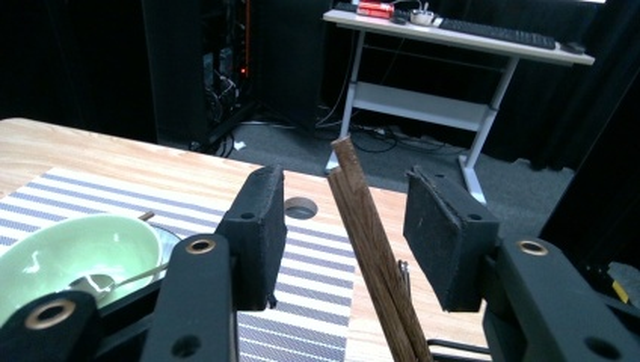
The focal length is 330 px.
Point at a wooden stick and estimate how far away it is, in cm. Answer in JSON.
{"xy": [347, 183], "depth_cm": 13.0}
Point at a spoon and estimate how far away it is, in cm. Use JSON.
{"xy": [98, 284], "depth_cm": 29.1}
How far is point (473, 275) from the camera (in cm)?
7.7
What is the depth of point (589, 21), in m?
1.575
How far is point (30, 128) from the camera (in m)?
0.551
